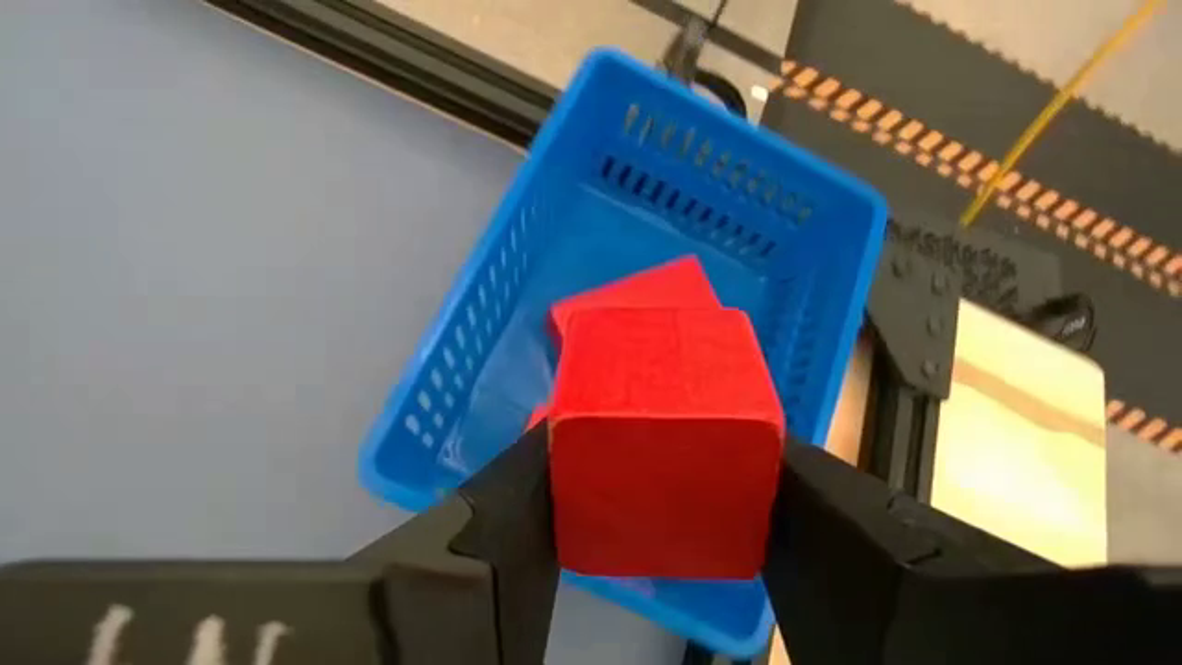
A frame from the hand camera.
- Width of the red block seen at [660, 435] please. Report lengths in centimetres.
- 3.1 centimetres
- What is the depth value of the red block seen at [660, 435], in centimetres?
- 7.9 centimetres
